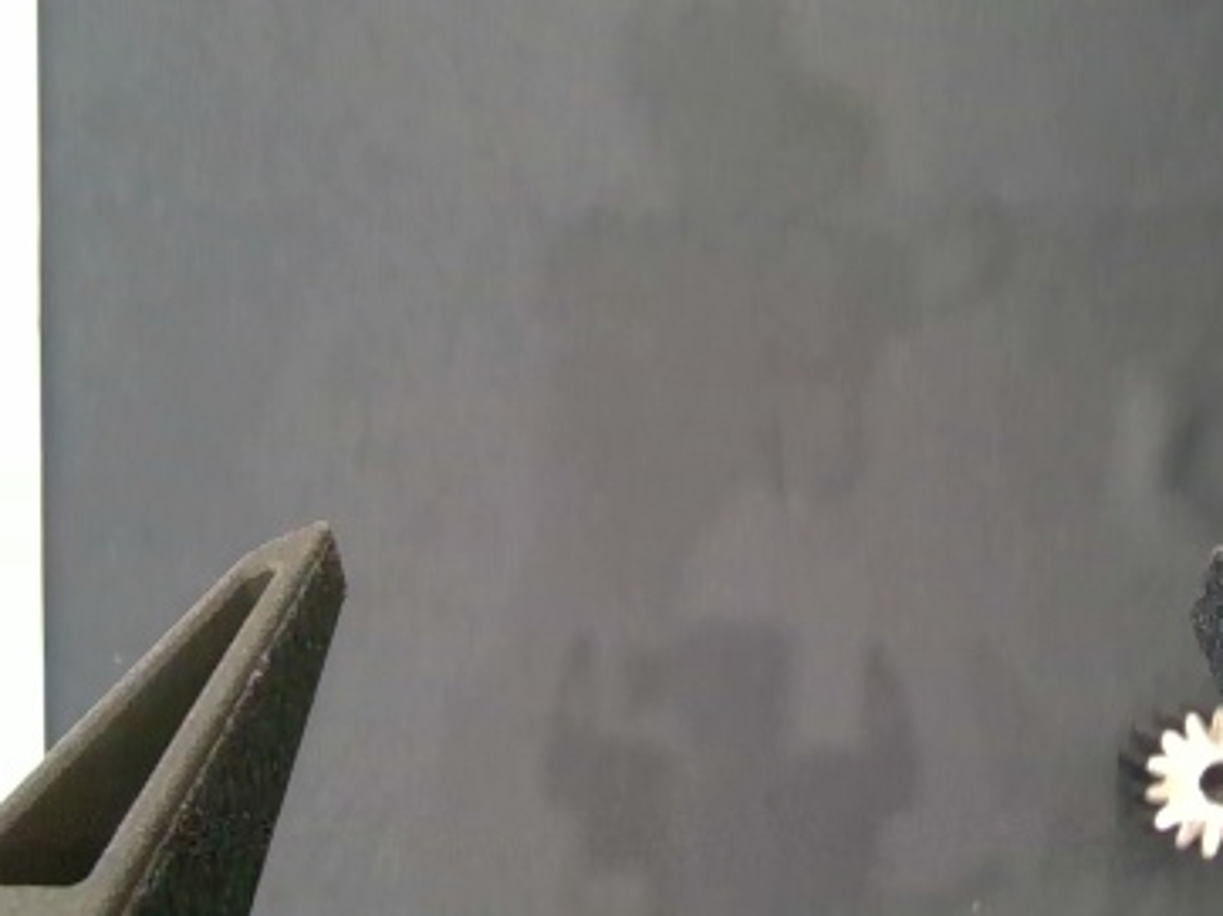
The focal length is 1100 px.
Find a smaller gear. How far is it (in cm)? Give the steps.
Pixel: (1187, 758)
Edge pixels: (1166, 721), (1219, 845)
Size in the image = √((1219 - 1166)² + (845 - 721)²) = 135 px
Physical size ≈ 4.6 cm
Distance = focal length · physical size / size in the image = 1100 · 4.6 / 135 = 37.5 cm
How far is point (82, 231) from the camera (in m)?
0.422
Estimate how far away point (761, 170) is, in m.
0.409
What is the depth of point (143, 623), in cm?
42.3
